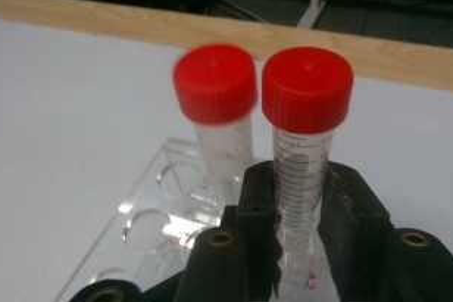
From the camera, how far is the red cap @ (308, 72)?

5.9cm.

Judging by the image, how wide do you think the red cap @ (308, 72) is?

1.6cm.

